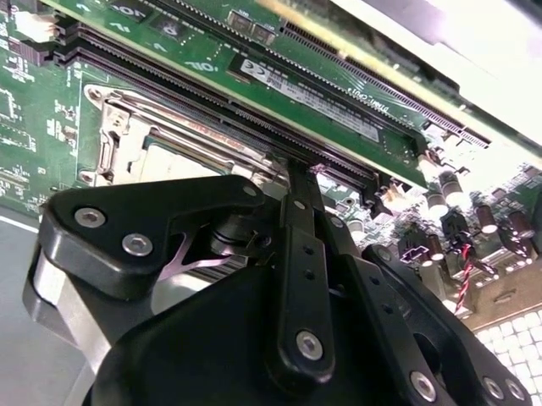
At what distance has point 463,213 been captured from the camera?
6.41 inches

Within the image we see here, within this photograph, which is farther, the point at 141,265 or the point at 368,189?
the point at 368,189

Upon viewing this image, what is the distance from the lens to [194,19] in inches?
4.37

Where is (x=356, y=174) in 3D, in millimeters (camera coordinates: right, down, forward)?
(39, -12, 153)

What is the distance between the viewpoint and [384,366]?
6.8 centimetres

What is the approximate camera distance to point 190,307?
0.222 feet

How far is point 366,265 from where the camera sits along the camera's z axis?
9.9cm

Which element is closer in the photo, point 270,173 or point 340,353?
point 340,353

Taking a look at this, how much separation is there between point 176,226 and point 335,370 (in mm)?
51

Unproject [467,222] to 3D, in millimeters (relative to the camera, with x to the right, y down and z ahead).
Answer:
(99, 11, 168)

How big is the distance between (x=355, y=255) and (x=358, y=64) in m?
0.063

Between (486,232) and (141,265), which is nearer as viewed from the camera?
(141,265)

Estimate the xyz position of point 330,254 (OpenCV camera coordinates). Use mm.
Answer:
(20, 17, 109)

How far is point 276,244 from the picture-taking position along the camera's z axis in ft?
0.311

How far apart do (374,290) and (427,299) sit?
2.6 centimetres

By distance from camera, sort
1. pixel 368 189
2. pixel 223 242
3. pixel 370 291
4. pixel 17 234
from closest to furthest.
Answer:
pixel 370 291 → pixel 223 242 → pixel 368 189 → pixel 17 234

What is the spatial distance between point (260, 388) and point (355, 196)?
12.1 centimetres

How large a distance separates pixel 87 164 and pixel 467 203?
0.192 meters

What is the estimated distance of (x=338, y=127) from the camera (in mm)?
112

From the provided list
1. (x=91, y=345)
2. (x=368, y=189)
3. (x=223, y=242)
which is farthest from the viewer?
(x=368, y=189)

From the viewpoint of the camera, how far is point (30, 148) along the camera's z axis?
173 millimetres

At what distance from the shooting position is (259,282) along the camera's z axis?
82mm

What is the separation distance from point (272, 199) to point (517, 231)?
4.65 inches
